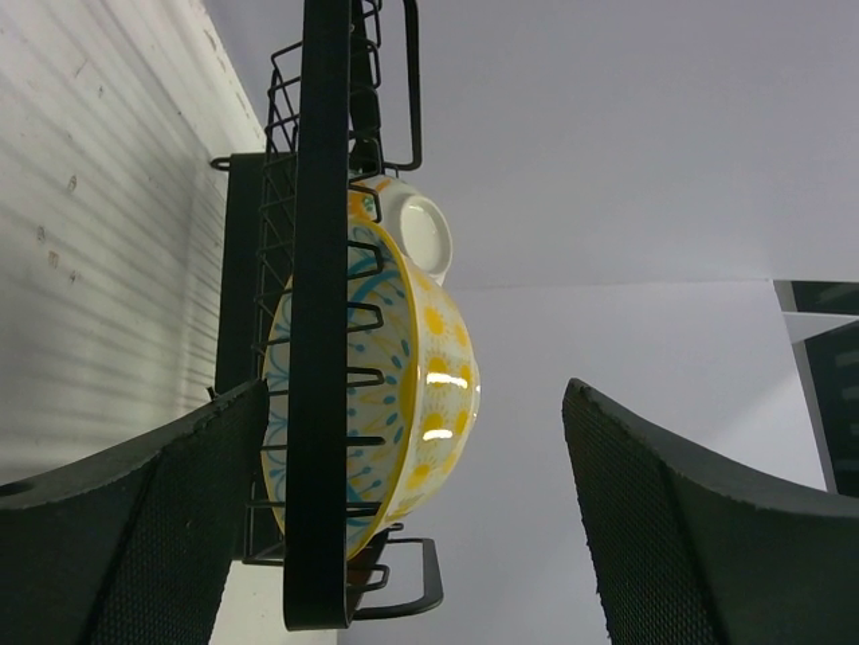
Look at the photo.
- left or right of the gripper, the dish rack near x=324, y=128?
= left
- what sideways move puts the gripper in line with the bowl near x=422, y=409? (in meters) Positive means right.
= 0.004
- Robot, how far forward along the tool axis is the dish rack from your fingertips? (in meters)
= 0.096
